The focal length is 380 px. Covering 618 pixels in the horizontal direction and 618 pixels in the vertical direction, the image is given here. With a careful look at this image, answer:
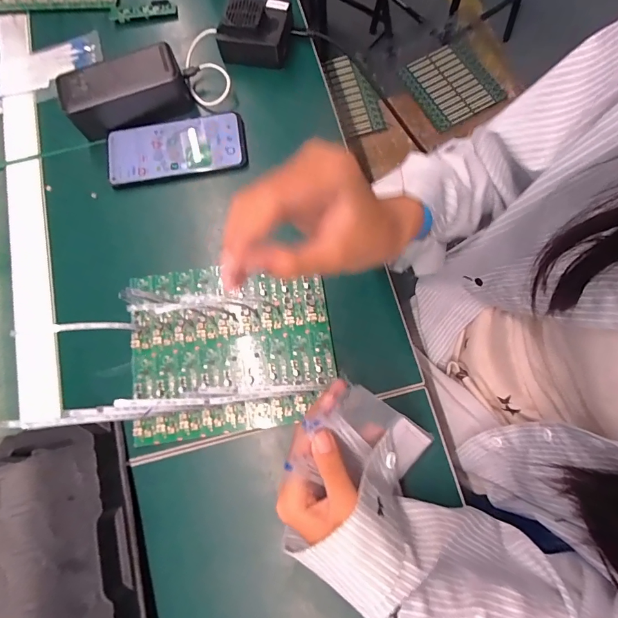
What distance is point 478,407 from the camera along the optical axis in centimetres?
46.7

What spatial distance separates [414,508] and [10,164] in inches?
22.16

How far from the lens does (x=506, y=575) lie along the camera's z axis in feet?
1.015

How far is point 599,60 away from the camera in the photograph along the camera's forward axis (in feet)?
0.823

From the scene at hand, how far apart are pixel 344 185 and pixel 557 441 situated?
315mm

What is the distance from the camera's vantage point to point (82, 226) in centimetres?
42.8

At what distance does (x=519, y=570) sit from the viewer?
32.1 centimetres

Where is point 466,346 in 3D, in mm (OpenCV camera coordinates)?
(203, 48, 493)

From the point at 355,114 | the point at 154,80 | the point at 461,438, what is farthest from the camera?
the point at 355,114

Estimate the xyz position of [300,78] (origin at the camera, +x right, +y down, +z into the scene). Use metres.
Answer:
(-0.011, -0.285, 0.471)

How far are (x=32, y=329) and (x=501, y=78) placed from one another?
981 millimetres

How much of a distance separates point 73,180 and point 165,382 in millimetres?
262

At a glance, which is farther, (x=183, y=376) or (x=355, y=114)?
(x=355, y=114)

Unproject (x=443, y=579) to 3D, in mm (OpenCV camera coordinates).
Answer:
(99, 198, 281)

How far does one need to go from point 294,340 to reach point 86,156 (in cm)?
32.9

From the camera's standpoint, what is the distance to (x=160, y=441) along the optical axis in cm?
36.1

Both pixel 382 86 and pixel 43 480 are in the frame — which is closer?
pixel 43 480

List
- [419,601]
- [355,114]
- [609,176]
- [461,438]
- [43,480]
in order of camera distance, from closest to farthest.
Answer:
[609,176]
[419,601]
[43,480]
[461,438]
[355,114]

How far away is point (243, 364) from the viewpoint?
37.4cm

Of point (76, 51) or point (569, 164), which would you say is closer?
point (569, 164)

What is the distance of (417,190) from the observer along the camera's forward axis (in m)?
0.268

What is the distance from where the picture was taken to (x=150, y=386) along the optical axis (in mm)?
372

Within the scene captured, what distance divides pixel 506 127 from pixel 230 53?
13.24 inches
